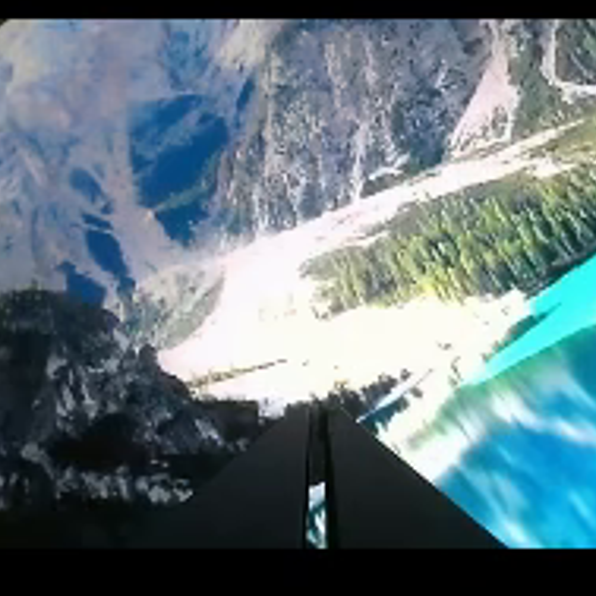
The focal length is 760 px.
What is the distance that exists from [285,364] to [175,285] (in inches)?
5.77

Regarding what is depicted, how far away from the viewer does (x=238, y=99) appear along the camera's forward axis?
0.620 metres

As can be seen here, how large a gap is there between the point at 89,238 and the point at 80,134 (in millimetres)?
105

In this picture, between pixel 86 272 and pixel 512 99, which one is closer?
pixel 512 99

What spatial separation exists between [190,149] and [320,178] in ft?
0.531

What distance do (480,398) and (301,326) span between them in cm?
14.4

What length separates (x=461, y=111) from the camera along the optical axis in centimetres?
50.1

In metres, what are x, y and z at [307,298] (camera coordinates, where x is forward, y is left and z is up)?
(0.532, -0.007, 0.000)

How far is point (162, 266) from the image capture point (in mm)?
647

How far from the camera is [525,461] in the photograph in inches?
16.58

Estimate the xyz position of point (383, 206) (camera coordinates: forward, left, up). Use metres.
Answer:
(0.508, -0.057, 0.061)

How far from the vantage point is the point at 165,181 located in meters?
0.661

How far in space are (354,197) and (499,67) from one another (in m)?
0.126

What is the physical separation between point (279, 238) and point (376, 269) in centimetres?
9.7

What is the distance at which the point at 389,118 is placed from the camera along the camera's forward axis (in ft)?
1.721

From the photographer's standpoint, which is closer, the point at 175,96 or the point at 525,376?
the point at 525,376

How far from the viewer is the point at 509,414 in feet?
1.416

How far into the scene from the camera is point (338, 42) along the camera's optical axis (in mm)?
566

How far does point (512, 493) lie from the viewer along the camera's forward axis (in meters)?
0.420

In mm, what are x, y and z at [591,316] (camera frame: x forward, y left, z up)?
(428, -164, -11)
